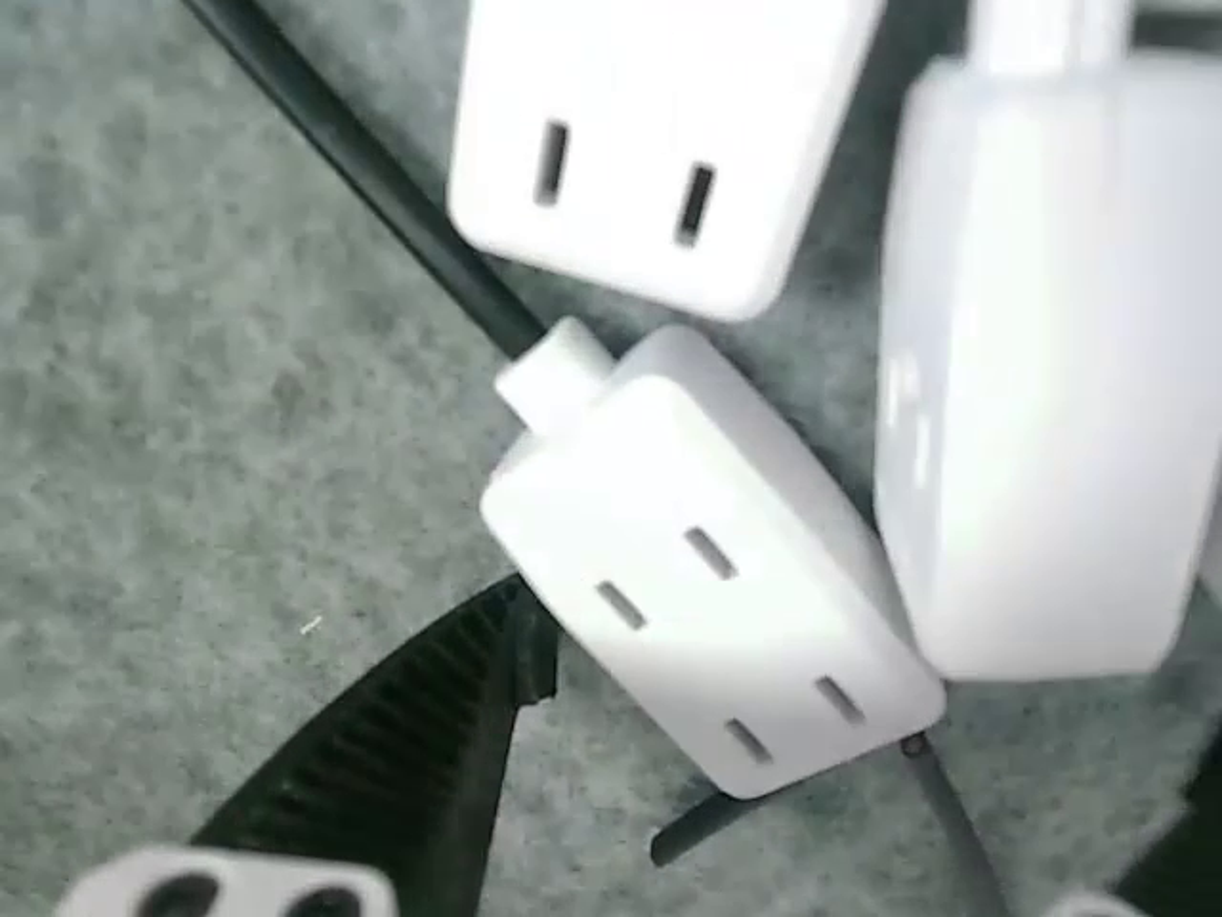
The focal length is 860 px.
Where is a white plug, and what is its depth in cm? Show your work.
Location: (646, 142)
Endpoints: (458, 118), (826, 162)
Size in the image = sqrt((826 - 458)^2 + (162 - 118)^2) = 371 px
Physical size ≈ 2.9 cm
Depth = focal length * physical size / size in the image = 860 * 2.9 / 371 = 6.7 cm
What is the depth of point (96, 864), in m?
0.17
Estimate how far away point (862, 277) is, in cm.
8.9
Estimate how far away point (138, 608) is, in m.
0.13
